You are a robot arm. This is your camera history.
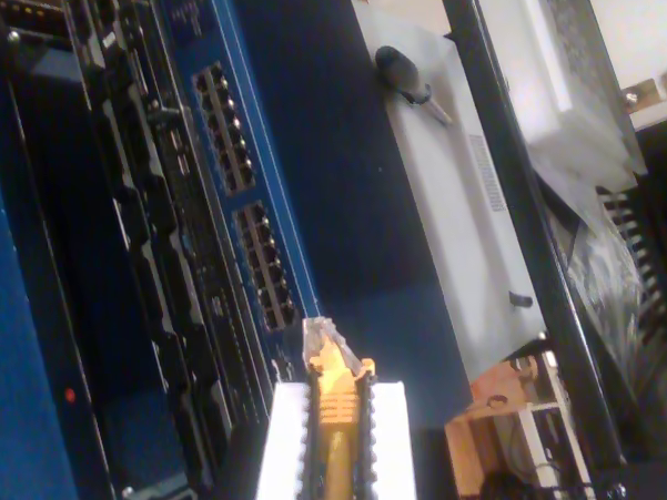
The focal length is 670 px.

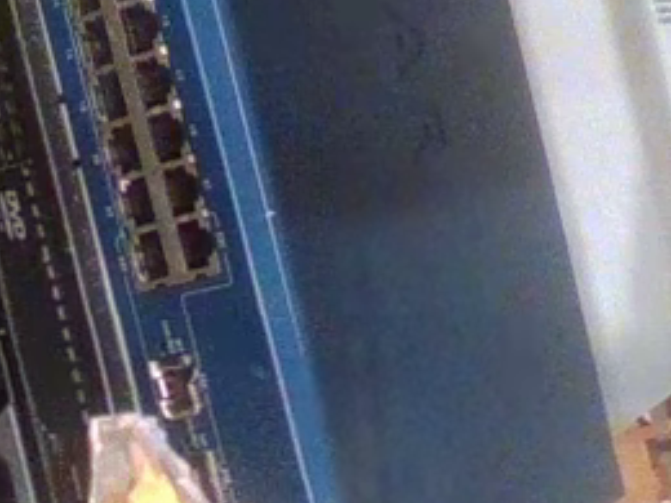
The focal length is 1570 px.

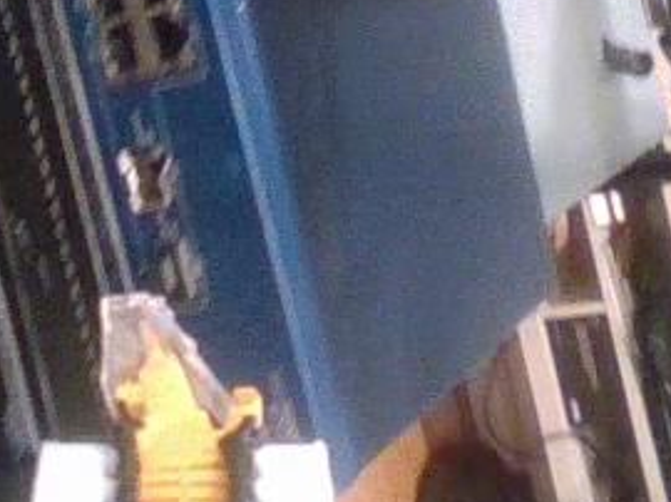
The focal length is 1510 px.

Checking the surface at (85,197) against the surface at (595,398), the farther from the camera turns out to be the surface at (595,398).
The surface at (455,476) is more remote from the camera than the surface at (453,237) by 92.9 in.
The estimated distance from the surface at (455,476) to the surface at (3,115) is 98.8 in.
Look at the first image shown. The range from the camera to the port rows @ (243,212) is 18.1 in.
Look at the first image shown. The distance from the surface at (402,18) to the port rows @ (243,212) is 19.6 in.
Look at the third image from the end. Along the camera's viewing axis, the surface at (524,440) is 104.6 in out.
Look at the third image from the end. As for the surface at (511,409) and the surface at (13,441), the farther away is the surface at (511,409).
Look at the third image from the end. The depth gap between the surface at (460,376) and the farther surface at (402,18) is 10.5 in.
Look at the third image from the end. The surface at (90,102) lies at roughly 19.9 in from the camera.
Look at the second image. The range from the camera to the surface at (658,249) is 31.3 in.
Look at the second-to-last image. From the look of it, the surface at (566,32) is 29.7 in from the camera.
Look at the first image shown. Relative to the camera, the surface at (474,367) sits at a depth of 28.7 in.
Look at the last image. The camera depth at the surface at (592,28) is 32.1 in.
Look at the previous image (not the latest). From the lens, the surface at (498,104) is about 21.3 in away.
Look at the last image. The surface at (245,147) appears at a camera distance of 14.7 in.
